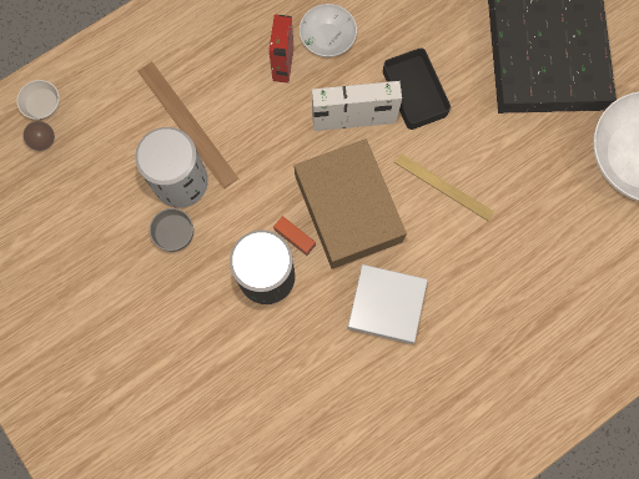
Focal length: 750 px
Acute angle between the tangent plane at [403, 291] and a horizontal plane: 0°
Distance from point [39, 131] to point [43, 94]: 78 millimetres
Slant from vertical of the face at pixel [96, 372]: 90°
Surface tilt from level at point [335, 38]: 2°
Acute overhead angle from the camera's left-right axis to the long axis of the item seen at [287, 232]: 39°
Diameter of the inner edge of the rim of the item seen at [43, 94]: 54 millimetres
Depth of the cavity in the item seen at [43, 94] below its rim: 13 millimetres
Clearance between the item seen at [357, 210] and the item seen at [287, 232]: 8 millimetres
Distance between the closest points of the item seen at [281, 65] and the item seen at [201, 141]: 119 millimetres
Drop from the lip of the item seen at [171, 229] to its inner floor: 18 millimetres
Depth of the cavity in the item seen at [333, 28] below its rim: 19 millimetres
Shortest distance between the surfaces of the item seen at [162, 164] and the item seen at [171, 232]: 5 millimetres
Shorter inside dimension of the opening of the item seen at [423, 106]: 58 millimetres
